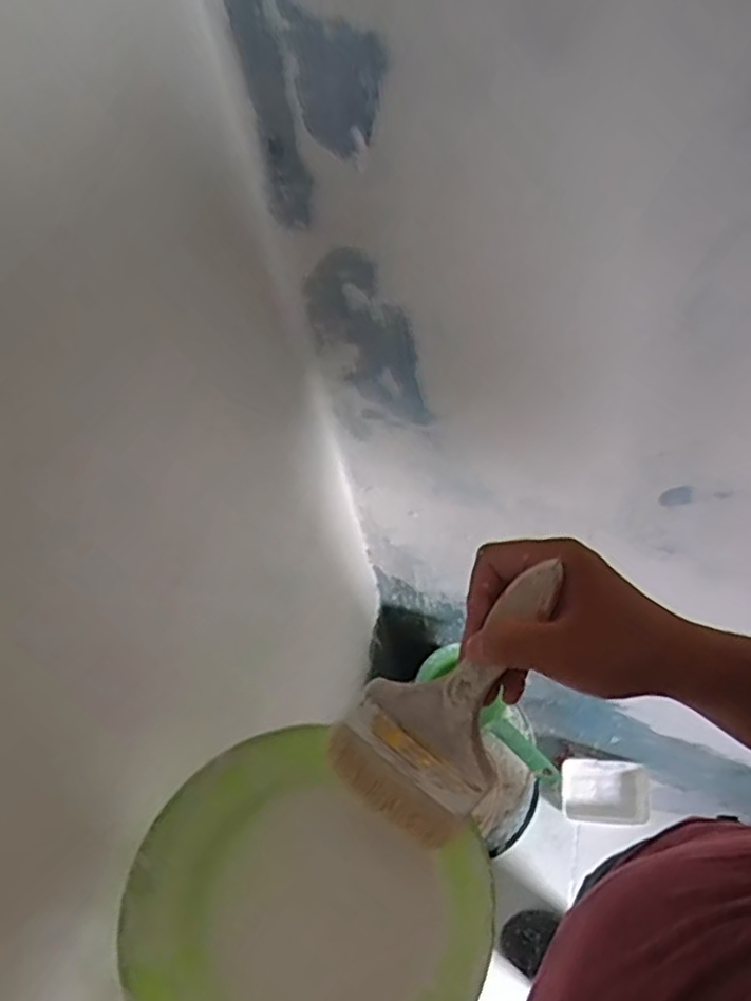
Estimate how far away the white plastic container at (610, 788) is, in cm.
141.8
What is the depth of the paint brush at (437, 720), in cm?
40.2
